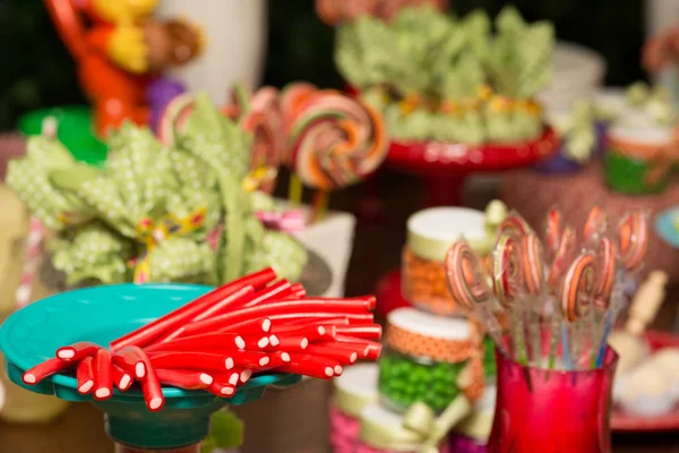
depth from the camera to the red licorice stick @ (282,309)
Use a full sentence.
Looking through the camera, the red licorice stick @ (282,309) is about 103.0cm away.

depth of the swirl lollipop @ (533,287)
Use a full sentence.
Looking through the camera, the swirl lollipop @ (533,287) is about 111.4cm away.

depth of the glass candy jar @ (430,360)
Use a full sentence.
Looking through the camera, the glass candy jar @ (430,360) is about 125.8cm away.

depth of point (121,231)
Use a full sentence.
Looking through the camera, point (121,231) is about 118.6cm away.

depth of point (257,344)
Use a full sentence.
Looking through the camera, point (257,344) is about 99.0cm away.

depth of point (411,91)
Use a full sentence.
Looking through the camera, point (411,91) is about 177.0cm away.

